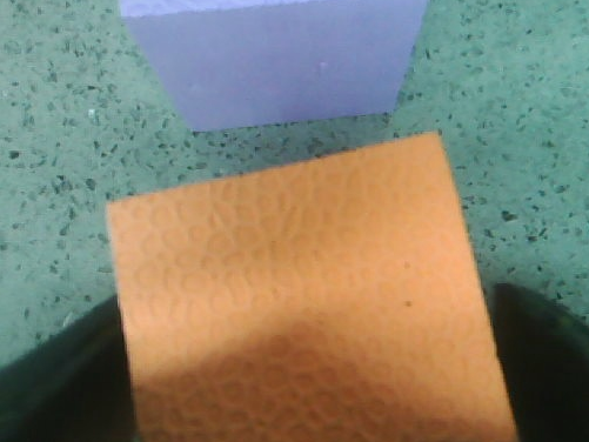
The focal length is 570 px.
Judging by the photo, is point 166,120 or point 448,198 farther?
point 166,120

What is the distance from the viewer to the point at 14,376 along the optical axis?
0.259 feet

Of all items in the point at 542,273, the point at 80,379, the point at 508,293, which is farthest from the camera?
the point at 542,273

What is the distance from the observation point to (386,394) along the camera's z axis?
91 mm

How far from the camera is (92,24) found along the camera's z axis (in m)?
0.179

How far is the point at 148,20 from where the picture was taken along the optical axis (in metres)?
0.113

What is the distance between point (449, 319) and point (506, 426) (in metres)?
0.018

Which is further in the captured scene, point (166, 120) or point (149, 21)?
point (166, 120)

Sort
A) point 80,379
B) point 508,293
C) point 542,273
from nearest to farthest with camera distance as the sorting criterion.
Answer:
point 80,379
point 508,293
point 542,273

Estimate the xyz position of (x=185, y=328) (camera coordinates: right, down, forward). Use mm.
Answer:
(-17, 17, 94)

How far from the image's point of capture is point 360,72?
5.49 inches

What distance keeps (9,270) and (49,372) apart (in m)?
0.093

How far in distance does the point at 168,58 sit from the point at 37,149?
65 millimetres

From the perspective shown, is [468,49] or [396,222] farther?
[468,49]

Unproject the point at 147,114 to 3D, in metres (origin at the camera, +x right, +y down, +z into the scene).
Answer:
(-0.043, -0.031, 0.171)

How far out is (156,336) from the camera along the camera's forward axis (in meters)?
0.093

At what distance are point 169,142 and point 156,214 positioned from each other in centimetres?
7.3

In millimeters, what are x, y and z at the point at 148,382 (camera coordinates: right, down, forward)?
(-22, 25, 90)

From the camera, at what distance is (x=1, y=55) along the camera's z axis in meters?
0.178

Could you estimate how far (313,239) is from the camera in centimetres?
9.8

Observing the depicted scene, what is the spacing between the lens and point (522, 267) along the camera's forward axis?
0.155 metres

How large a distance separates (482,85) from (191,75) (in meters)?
0.086

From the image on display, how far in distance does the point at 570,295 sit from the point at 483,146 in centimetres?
4.7
